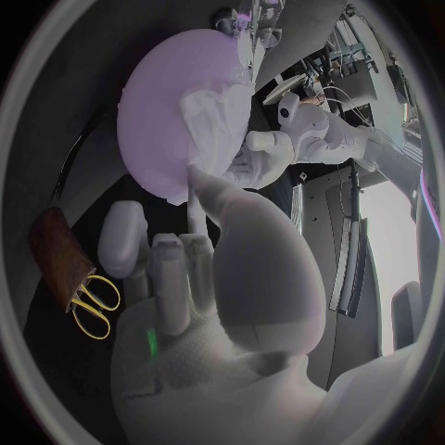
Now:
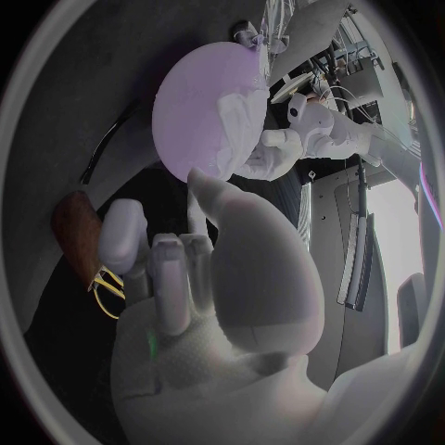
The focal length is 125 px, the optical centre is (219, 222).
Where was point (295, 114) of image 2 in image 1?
[286, 115]
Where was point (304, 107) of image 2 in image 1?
[296, 107]
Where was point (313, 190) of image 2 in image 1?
[304, 191]
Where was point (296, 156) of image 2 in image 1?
[287, 161]
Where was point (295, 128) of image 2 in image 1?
[286, 130]
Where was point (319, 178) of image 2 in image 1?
[310, 179]
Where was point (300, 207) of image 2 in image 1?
[292, 207]
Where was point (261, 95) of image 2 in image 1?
[243, 92]
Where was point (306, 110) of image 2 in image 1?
[298, 111]
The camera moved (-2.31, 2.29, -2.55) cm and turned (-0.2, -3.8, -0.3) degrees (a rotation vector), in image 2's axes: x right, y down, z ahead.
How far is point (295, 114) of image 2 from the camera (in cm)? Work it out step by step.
In image 1: (286, 115)
Lens distortion: too large to triangulate
Depth by eye ~ 19.1 cm
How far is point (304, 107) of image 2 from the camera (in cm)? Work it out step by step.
In image 1: (296, 107)
Lens distortion: too large to triangulate
Depth by eye ~ 17.8 cm
